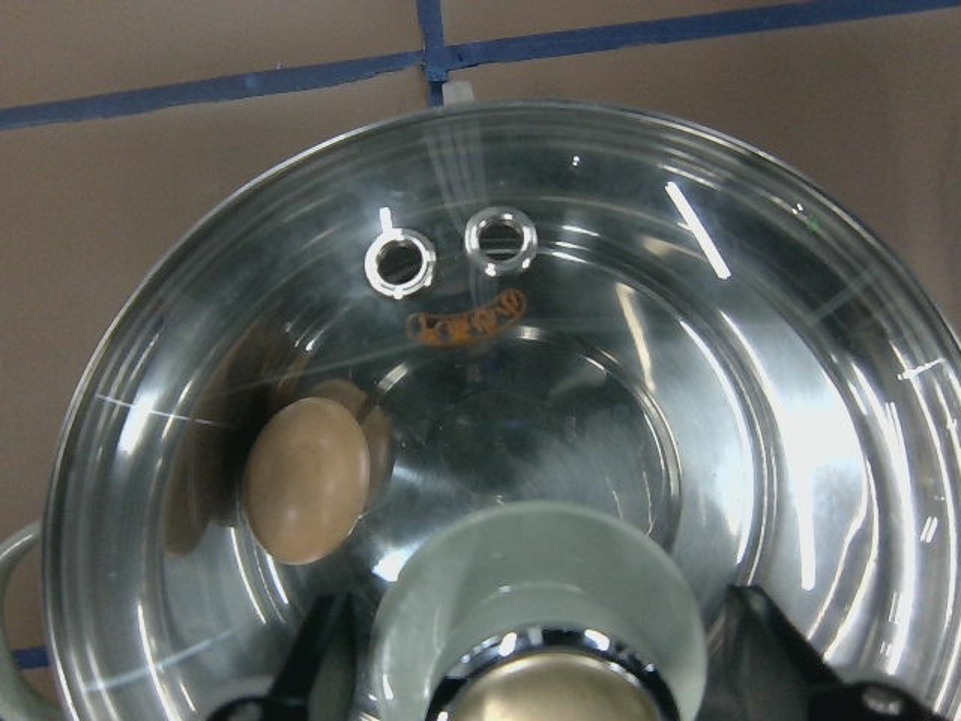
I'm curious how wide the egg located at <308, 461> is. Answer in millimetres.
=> Probably around 41 mm.
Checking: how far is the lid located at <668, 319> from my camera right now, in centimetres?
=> The camera is 23.9 cm from the lid located at <668, 319>.
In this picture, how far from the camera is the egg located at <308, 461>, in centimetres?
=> The depth is 23.0 cm.
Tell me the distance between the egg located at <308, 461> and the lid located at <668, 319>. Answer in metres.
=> Looks like 0.131 m.
